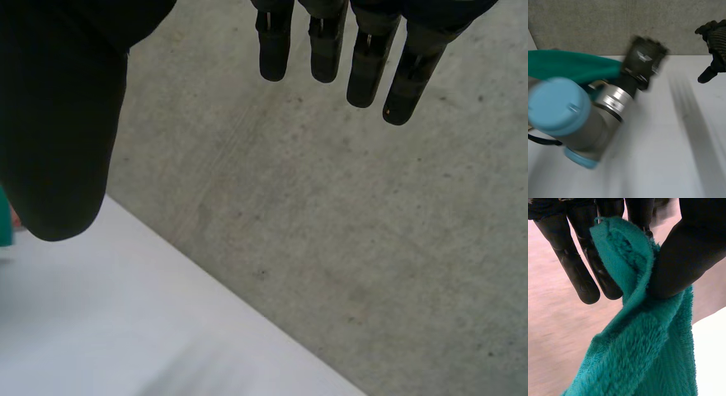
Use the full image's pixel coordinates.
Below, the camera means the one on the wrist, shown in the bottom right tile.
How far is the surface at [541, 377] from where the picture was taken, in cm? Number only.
53.0
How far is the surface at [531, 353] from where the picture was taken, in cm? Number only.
55.0
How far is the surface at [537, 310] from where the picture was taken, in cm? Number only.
62.1
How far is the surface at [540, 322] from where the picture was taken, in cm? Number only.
60.6
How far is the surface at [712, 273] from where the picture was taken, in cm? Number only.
118.4
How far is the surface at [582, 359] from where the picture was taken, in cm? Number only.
60.0
